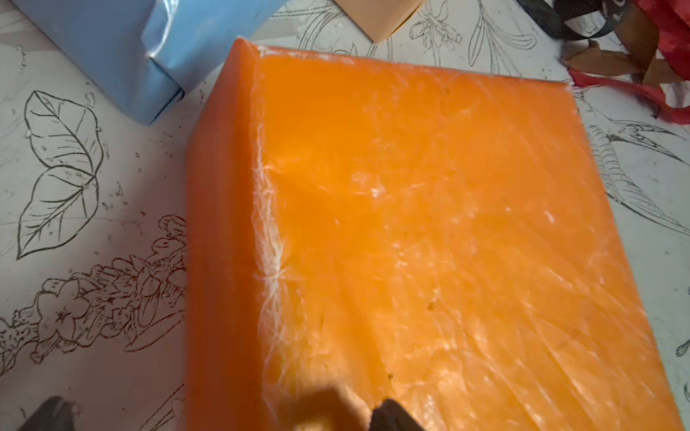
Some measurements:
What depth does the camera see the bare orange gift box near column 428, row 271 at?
129 millimeters.
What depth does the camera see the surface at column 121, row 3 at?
114 millimeters.
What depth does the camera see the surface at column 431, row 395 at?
120 millimeters.
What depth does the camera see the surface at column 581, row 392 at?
145 millimeters.
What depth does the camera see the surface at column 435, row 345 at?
124 millimeters.
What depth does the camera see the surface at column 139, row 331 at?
153 millimeters.
